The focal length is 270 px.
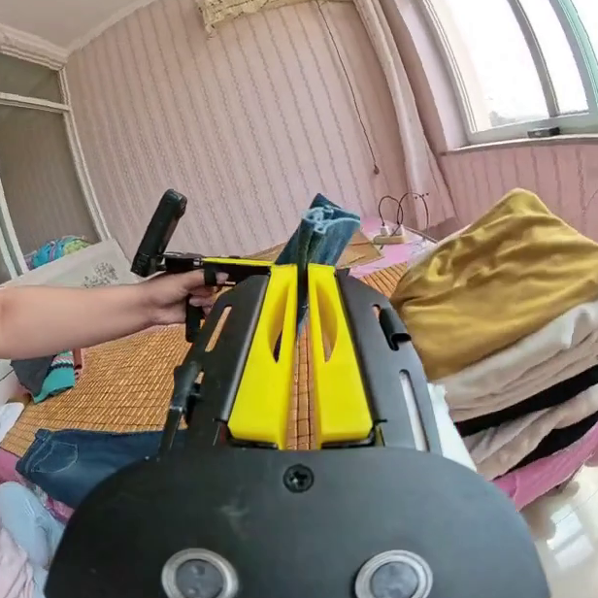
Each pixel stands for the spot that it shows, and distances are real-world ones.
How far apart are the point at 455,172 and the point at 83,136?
3.03 meters

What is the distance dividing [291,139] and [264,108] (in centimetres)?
31.9

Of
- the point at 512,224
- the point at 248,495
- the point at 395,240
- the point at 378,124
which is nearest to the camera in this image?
the point at 248,495

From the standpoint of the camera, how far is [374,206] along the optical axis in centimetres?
203.0

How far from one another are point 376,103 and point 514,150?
1155 mm

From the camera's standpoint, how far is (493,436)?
0.29 metres

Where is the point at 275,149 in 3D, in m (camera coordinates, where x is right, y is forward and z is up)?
(-0.182, 1.840, 1.103)

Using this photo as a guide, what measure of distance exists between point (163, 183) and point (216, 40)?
1.23 meters

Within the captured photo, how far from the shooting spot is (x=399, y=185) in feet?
6.46

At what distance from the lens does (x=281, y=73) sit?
1.59 m

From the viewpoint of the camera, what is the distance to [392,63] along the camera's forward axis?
1.41 metres

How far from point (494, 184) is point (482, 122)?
25.74 inches

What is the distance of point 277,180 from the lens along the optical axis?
192.9 cm

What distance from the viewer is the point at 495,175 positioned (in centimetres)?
121.2

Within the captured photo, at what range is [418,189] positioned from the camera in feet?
5.88

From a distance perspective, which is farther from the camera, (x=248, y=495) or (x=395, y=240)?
(x=395, y=240)

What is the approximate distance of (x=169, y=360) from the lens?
36.05 inches

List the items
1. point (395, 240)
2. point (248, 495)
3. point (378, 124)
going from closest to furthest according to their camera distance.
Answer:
1. point (248, 495)
2. point (395, 240)
3. point (378, 124)

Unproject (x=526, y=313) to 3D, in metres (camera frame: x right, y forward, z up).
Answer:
(0.241, 0.232, -0.022)

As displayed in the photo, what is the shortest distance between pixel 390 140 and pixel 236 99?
123.3cm

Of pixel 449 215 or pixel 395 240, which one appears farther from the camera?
pixel 449 215

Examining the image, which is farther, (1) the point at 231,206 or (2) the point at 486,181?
(1) the point at 231,206

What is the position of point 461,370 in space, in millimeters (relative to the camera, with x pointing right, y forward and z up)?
(182, 273, -84)
